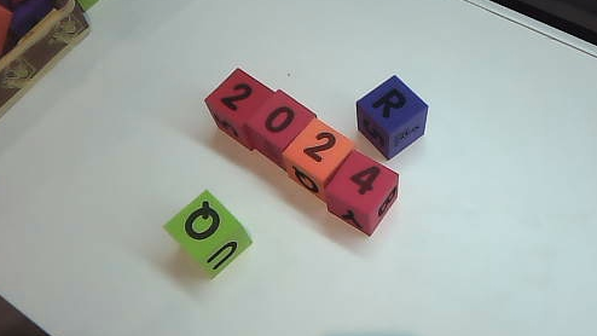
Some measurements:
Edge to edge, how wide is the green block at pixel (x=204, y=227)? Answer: 65mm
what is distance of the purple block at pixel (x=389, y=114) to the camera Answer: 530mm
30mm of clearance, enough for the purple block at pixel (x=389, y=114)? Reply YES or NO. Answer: NO
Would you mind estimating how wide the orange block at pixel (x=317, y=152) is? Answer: 51mm
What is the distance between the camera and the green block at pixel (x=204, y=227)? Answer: 491mm
